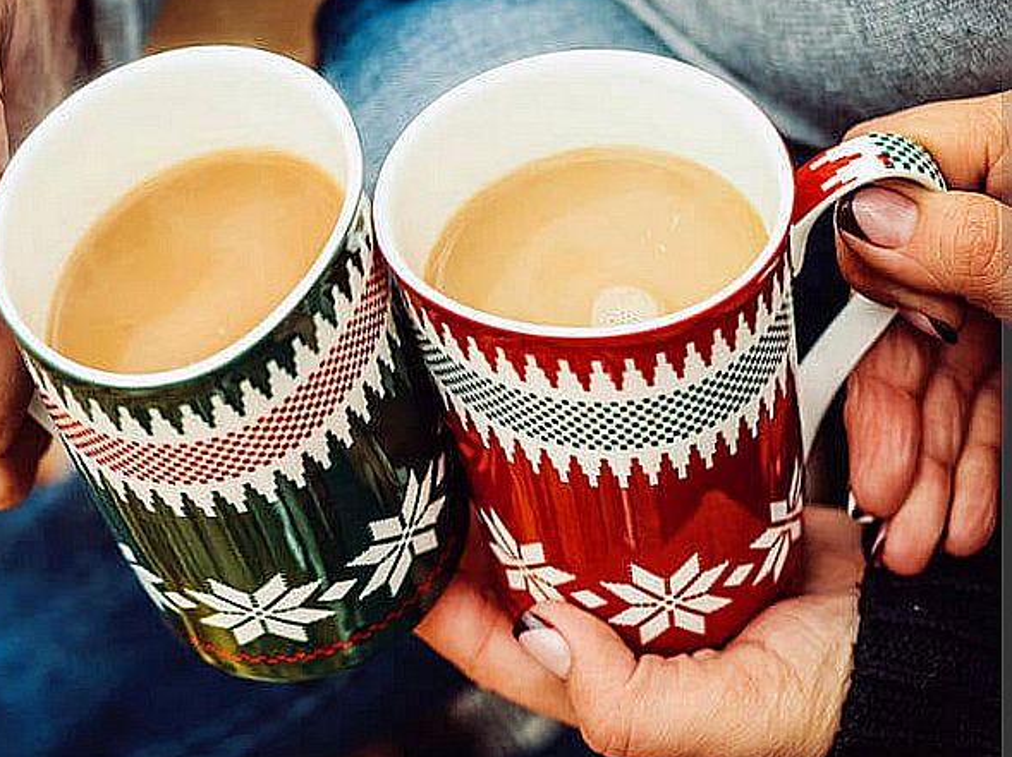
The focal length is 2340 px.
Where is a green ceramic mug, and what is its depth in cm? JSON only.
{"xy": [262, 423], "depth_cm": 41.8}
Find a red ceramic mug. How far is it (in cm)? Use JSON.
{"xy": [638, 400], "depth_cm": 41.9}
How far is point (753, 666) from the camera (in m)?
0.487
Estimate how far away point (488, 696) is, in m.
0.543
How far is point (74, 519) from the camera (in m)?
0.553
